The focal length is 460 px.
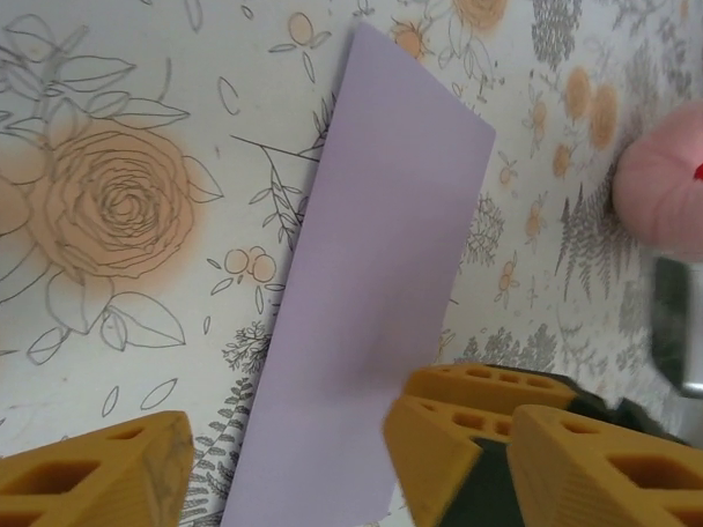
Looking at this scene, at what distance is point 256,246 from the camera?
14.8 cm

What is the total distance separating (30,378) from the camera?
0.113m

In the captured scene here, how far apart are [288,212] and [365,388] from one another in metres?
0.087

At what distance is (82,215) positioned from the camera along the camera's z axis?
0.372ft

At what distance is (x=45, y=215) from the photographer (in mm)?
108

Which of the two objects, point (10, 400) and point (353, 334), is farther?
point (353, 334)

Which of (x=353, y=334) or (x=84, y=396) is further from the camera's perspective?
(x=353, y=334)

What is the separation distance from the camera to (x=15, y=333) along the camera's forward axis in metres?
0.109

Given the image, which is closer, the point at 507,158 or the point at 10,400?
the point at 10,400

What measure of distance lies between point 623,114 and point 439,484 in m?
0.290

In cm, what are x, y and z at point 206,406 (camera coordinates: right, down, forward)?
(-4.7, 4.7, 14.7)

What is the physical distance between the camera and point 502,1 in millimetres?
204

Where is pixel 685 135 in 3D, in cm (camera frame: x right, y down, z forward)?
(20.1, -7.7, 27.6)

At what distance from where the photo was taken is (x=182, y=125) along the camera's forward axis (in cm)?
12.5

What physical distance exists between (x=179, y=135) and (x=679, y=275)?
0.161m

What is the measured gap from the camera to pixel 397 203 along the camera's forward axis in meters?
0.186
